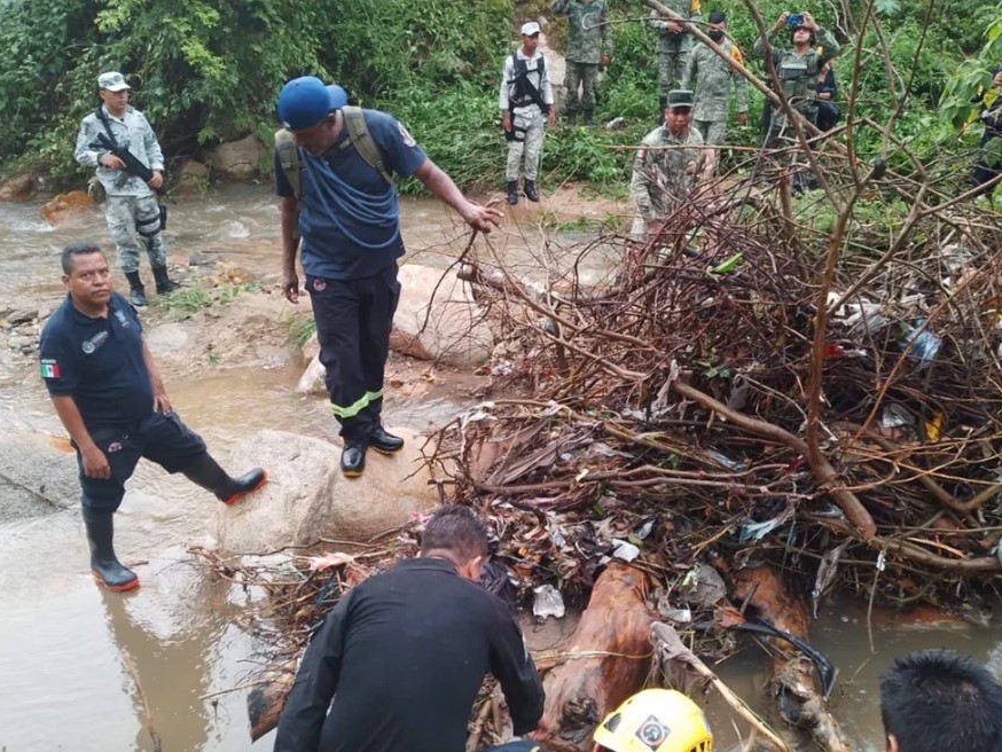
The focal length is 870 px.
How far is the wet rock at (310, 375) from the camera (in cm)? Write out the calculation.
Edges: (316, 355), (316, 394)
Actual size ≈ 28.0 cm
Apparent size = 394 - 355 = 39 px
Distance = focal length · actual size / apparent size = 870 · 28.0 / 39 = 624.6 cm
